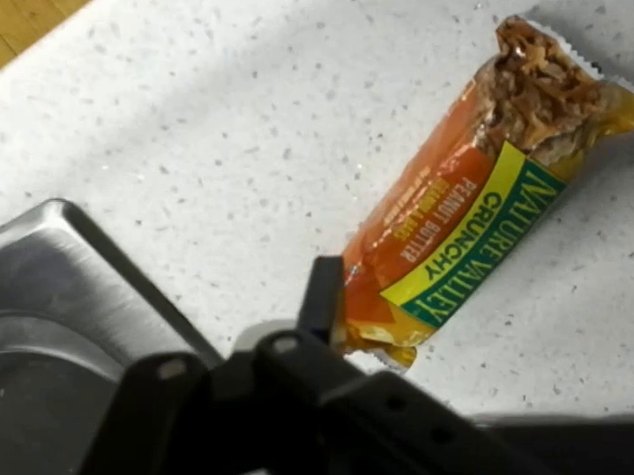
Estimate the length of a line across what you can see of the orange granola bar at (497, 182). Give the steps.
True span: about 12.0 cm
Edge pixels: (377, 351), (584, 60)
Apparent span = sqrt((584 - 377)^2 + (351 - 60)^2) = 357 px
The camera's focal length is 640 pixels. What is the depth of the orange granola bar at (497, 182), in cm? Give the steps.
Depth = focal length * true span / apparent span = 640 * 12.0 / 357 = 21.5 cm
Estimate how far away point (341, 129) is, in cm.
21.4
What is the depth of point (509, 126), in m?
0.18
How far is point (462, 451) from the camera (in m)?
0.08
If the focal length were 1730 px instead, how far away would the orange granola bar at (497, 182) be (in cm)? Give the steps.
Depth = focal length * true span / apparent span = 1730 * 12.0 / 357 = 58.2 cm
